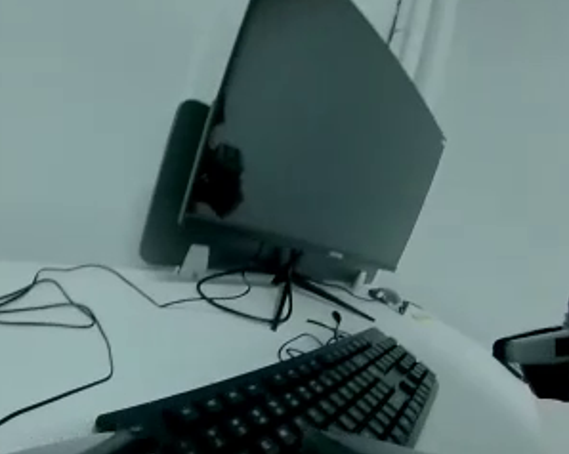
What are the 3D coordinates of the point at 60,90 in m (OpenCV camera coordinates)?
(-0.295, -0.208, 0.320)

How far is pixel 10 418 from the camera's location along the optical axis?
0.10 metres

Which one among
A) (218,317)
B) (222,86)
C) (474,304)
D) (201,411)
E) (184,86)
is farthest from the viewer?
(474,304)

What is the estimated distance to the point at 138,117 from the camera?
411mm

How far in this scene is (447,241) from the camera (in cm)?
103.4

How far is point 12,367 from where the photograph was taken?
0.427 feet

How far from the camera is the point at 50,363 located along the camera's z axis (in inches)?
6.04

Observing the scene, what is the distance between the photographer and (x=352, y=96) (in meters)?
0.43

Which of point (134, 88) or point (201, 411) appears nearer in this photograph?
point (201, 411)

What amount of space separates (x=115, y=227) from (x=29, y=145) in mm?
178

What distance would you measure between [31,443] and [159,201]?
0.32m

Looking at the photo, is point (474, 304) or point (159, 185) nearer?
point (159, 185)

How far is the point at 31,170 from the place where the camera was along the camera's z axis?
312 mm

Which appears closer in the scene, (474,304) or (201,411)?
(201,411)

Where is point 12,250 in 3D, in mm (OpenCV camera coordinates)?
(-378, 16, 297)

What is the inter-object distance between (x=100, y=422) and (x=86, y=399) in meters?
0.05

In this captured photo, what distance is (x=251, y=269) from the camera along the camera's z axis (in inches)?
21.45

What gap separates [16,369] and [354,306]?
65.1cm

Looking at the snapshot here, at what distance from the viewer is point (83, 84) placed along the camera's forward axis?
1.121 feet

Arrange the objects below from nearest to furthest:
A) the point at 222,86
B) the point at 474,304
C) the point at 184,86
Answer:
the point at 222,86 → the point at 184,86 → the point at 474,304

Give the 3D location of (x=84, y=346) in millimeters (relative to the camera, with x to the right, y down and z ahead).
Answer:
(-166, 97, 190)

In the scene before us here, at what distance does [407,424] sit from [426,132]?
23.35 inches

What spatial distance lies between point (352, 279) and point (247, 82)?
27.01 inches
